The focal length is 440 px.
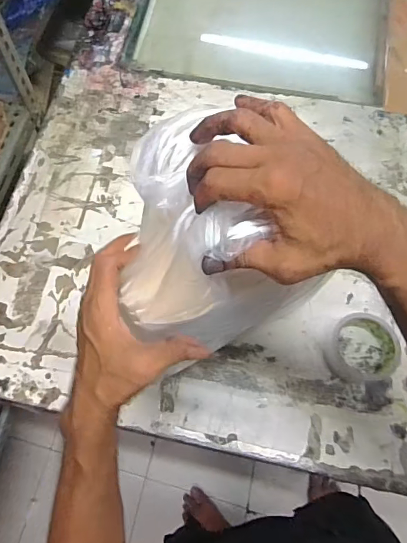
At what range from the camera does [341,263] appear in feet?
0.966

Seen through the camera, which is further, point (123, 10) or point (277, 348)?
point (123, 10)

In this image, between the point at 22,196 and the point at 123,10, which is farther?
the point at 123,10

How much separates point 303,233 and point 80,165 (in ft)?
1.938

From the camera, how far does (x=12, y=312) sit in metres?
0.678

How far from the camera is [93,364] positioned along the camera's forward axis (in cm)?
37.4

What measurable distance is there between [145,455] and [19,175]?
936 mm

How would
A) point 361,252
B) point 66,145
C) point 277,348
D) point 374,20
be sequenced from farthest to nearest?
point 374,20 → point 66,145 → point 277,348 → point 361,252

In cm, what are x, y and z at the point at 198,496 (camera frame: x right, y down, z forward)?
(-2.3, 61.5, 129.6)

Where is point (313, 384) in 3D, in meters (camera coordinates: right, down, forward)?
(0.153, 0.156, 0.660)

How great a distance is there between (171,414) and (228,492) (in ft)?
2.610

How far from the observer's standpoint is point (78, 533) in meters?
0.357

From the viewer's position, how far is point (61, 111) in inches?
31.81

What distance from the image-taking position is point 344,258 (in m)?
0.291

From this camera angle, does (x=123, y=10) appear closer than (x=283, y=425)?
No

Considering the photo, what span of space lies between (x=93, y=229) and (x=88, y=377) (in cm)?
40.4

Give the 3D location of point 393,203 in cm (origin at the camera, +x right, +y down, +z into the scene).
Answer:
(12.4, -4.7, 29.7)

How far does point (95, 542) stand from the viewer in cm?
36.0

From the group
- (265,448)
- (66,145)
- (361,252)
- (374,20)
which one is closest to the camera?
(361,252)

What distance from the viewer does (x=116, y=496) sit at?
38.0 cm

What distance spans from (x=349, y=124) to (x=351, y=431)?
0.526 m

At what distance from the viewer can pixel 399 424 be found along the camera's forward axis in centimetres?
64.0

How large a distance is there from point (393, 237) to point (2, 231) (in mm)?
635
